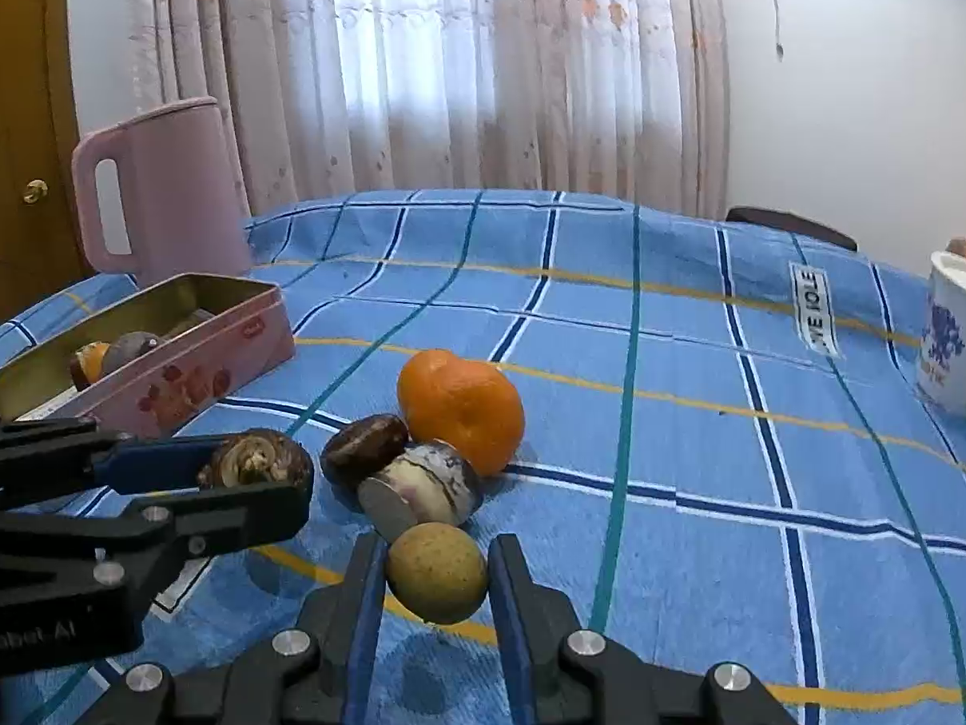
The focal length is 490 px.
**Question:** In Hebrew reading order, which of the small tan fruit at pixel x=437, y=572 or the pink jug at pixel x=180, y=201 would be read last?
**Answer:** the pink jug

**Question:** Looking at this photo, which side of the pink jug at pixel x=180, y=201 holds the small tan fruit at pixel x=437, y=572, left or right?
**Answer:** right

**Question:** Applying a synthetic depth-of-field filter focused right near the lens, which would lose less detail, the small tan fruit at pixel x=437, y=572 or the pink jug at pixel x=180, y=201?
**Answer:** the small tan fruit

